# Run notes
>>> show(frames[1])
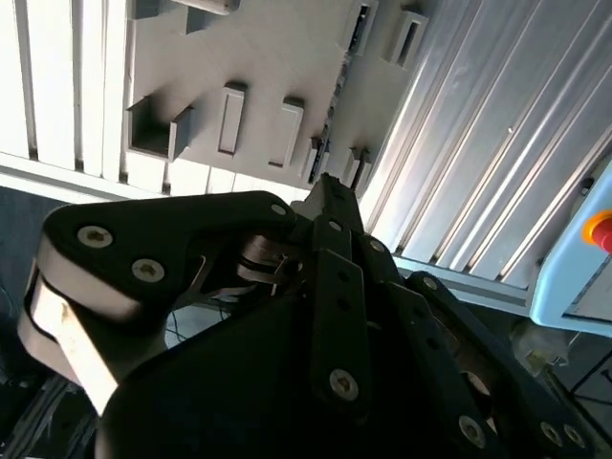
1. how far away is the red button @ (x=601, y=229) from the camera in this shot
about 0.31 meters
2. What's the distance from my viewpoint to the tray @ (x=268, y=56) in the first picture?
about 0.29 meters
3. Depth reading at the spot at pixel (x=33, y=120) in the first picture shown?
about 0.32 meters
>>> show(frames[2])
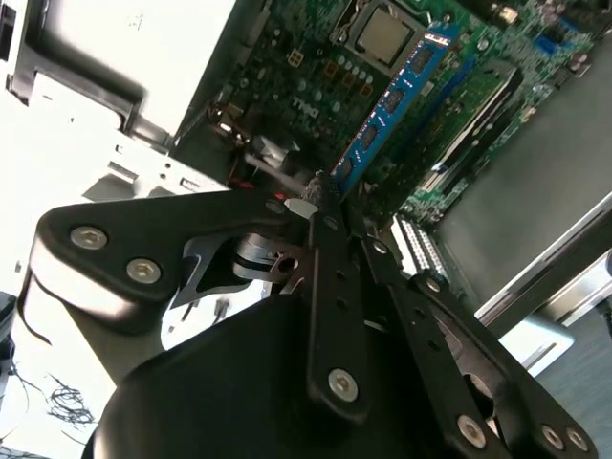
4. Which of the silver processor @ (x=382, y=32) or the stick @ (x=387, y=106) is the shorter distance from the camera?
the stick
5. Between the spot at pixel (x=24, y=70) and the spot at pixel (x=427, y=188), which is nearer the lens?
the spot at pixel (x=24, y=70)
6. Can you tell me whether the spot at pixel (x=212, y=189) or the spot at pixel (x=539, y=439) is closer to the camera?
the spot at pixel (x=539, y=439)
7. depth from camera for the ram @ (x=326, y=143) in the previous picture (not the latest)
about 0.31 meters
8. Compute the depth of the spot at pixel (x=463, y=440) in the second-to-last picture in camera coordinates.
about 0.07 meters
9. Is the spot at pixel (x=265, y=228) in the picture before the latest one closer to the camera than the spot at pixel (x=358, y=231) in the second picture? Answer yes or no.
yes
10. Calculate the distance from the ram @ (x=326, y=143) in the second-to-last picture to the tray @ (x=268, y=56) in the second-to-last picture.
about 0.08 meters
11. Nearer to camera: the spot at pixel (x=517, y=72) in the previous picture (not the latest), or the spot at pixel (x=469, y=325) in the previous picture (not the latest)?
the spot at pixel (x=469, y=325) in the previous picture (not the latest)
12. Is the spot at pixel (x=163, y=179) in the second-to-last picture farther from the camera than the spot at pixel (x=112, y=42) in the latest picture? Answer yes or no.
yes
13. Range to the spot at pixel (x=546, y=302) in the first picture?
about 0.37 meters
